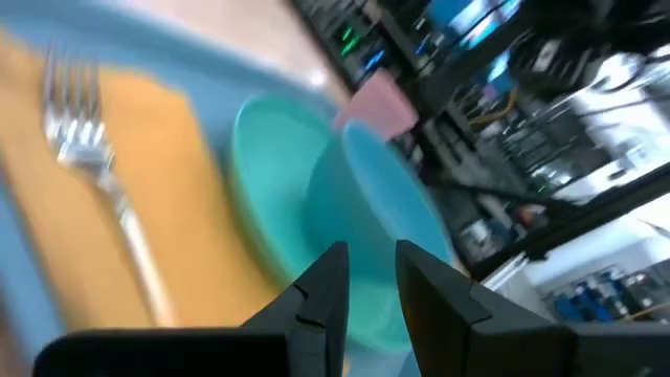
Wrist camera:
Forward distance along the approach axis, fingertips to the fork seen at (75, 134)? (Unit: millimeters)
Roughly 65 mm.

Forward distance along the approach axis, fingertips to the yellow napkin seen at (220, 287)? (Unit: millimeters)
Roughly 63 mm.

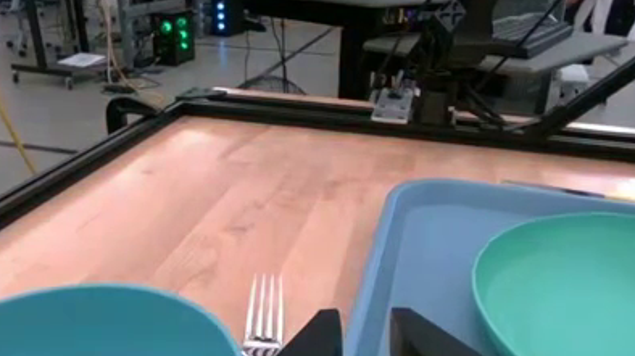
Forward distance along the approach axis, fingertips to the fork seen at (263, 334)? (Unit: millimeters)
Roughly 213 mm.

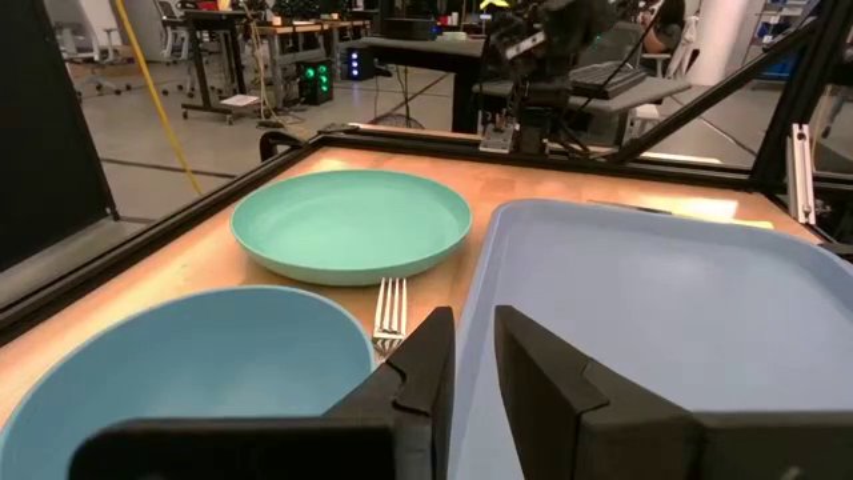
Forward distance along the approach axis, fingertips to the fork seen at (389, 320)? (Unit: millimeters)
Roughly 224 mm.

